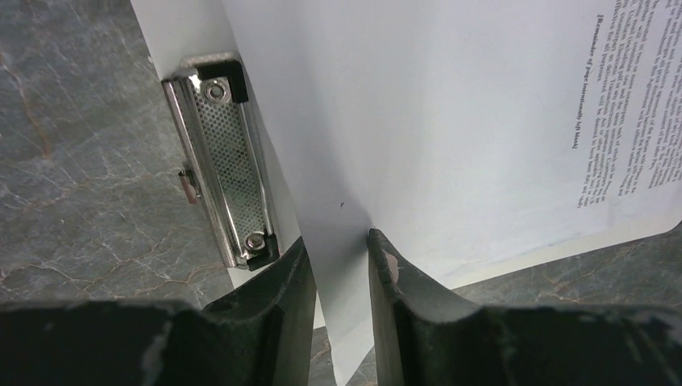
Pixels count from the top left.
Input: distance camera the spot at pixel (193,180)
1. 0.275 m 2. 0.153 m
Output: 2
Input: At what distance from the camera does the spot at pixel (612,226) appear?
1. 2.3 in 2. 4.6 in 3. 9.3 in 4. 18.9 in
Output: 3
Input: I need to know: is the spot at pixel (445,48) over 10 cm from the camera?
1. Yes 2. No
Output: 1
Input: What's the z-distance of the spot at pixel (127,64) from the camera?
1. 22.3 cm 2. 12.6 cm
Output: 2
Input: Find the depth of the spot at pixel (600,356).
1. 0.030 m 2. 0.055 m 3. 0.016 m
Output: 1
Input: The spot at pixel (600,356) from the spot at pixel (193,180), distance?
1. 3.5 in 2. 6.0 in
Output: 2
